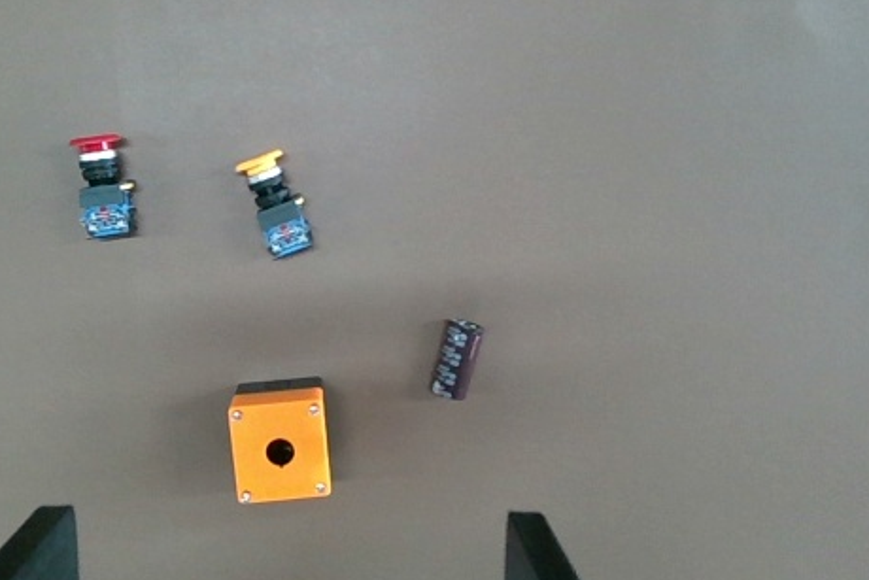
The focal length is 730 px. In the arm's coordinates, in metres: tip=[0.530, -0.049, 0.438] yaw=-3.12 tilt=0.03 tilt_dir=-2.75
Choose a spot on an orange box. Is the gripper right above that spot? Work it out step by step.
Orange box: pixel (282, 446)
Where the gripper would land: (314, 279)
Error right in the image: about -0.028 m
Error up in the image: about -0.124 m
Image right, in the arm's axes = (cos(yaw), sin(yaw)) = (cos(-3.12), sin(-3.12)) = (-1.000, -0.022)
Image up, in the arm's axes = (-sin(yaw), cos(yaw)) = (0.022, -1.000)
Move = error right * image right + error up * image up = -0.028 * (-1.000, -0.022) + (-0.124) * (0.022, -1.000) = (0.025, 0.125) m
Target = tip + move = (0.530, -0.049) + (0.025, 0.125) = (0.555, 0.076) m
Length of the move = sqrt(0.025^2 + 0.125^2) = 0.127 m
Lined up (within 0.02 m)? 0.127 >= 0.02, so no
